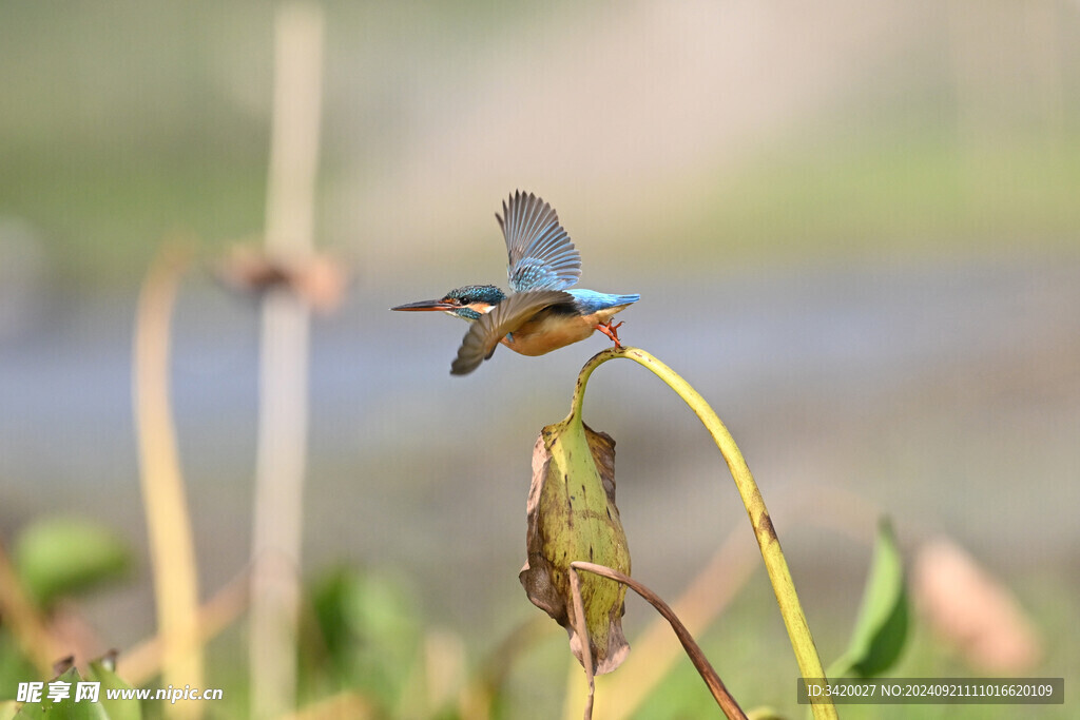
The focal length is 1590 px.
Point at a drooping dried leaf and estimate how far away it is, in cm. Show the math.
Pixel: (577, 537)
Edge pixels: (564, 422), (596, 673)
Apparent span = √((596 − 564)² + (673 − 422)²) = 253 px
Real span ≈ 15.5 cm
Distance = focal length × real span / apparent span = 1590 × 15.5 / 253 = 97.4 cm
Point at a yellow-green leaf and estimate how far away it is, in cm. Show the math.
Pixel: (879, 615)
Edge pixels: (864, 677), (891, 525)
Apparent span = √((891 − 864)² + (677 − 525)²) = 154 px
Real span ≈ 12.0 cm
Distance = focal length × real span / apparent span = 1590 × 12.0 / 154 = 123.9 cm
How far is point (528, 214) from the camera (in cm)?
111.4
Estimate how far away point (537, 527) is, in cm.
96.3
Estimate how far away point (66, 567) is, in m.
1.588
